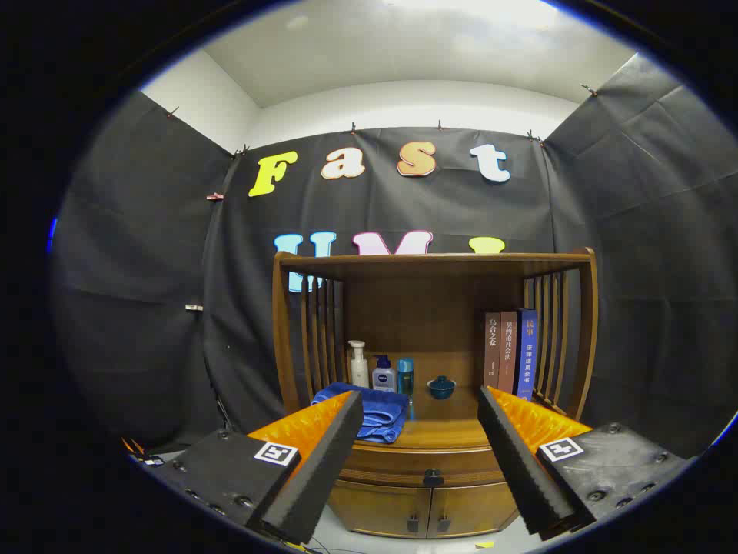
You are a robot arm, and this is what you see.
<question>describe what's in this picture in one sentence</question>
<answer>An open two-jaw gripper with orange inner faces points at a wooden cabinet holding a folded blue cloth, some bottles, a small dark teal pot and a few books, with black sheets and colorful letters on the walls behind.</answer>
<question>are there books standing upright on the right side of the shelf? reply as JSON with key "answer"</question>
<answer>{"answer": "yes"}</answer>
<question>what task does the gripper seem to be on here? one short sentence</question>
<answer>It looks like it's handling or tidying items on a wooden cabinet shelf.</answer>
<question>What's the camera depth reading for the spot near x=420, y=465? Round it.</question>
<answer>Roughly 31 centimeters from the viewpoint.</answer>
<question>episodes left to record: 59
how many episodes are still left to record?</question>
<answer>59 episodes</answer>
